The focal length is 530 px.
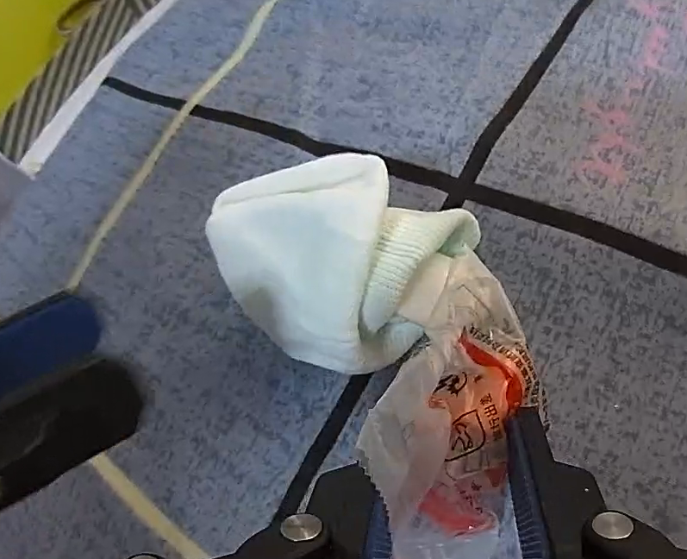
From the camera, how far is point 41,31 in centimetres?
36.0

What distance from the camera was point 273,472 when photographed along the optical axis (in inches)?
6.51

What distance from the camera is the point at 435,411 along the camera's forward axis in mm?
114

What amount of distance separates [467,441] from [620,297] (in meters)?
0.070

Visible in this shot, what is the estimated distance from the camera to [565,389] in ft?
0.463

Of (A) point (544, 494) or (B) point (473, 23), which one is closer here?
(A) point (544, 494)

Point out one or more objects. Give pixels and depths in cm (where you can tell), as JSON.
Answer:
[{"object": "sock", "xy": [314, 263], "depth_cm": 13.8}, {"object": "clear plastic packet", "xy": [452, 436]}]

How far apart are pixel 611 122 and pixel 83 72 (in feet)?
1.195

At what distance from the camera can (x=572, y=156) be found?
0.171 meters

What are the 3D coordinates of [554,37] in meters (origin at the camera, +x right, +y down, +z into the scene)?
(0.087, -0.106, 0.200)

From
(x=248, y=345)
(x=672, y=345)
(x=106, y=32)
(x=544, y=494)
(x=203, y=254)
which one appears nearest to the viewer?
(x=544, y=494)

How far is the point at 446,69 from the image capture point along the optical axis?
211 millimetres

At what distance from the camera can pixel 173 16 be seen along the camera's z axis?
1.061 ft

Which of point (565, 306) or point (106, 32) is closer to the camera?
point (565, 306)

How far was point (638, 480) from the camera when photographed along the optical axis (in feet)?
0.401

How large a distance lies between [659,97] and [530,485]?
0.163 m

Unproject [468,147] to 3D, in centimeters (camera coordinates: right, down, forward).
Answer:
(4.5, -4.9, 18.7)
